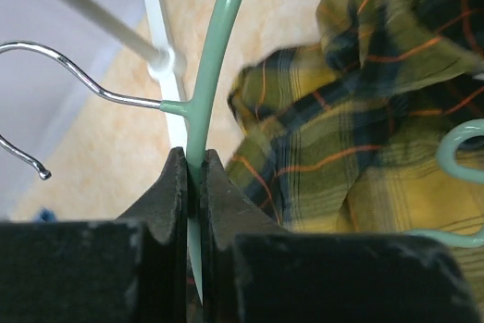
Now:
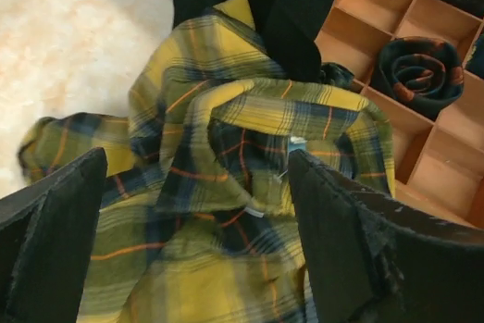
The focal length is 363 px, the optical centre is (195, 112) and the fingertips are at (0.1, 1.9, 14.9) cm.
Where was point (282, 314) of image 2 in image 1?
out of view
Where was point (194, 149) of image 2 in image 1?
[389, 26]
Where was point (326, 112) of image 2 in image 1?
out of view
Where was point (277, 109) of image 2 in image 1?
out of view
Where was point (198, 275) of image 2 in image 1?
[429, 179]
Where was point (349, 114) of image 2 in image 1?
out of view
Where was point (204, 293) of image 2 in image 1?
[440, 197]
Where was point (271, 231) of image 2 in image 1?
out of view
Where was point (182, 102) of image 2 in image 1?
out of view
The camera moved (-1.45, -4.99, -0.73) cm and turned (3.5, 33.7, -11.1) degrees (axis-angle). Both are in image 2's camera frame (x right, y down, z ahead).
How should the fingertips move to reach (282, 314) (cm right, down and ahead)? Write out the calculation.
Match in image 1: out of view, so can't triangulate
Estimated depth ≈ 24.2 cm
Right of the camera ≈ 5.9 cm
Down from the camera ≈ 13.6 cm
From the fingertips = (right, down, depth) - fingertips = (5.9, 13.6, 24.2) - (0.1, 1.9, 14.9) = (5.8, 11.7, 9.3) cm
Would the fingertips close on that exact spot? no
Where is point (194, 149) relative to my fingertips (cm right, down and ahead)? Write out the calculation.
Match in image 1: (389, 26)
Lens distortion: small
With the camera's turn undone = (389, 26) rotated by (-3.5, -33.7, 11.1) degrees = (169, 73)
Parallax in y = 73 - 149 = -76 px
Pixels from centre = 73 - 112 = -39 px
Depth = (focal length · move down - pixels from centre · move ahead) / parallax = (363 · (-4.99) - (-39) · (-0.73)) / (-76) = (-1811.37 - 28.47) / (-76) = -1839.84 / (-76) = 24.2 cm
Right of the camera = (x - centre x) · depth / focal length = (194 - 195) · 24.2 / 363 = -0.1 cm
Down from the camera = (y - centre y) · depth / focal length = (149 - 112) · 24.2 / 363 = 2.5 cm
From the fingertips = (right, down, depth) - fingertips = (-0.1, 2.5, 24.2) - (0.1, 1.9, 14.9) = (-0.2, 0.6, 9.3) cm
Would the fingertips close on that exact spot? no
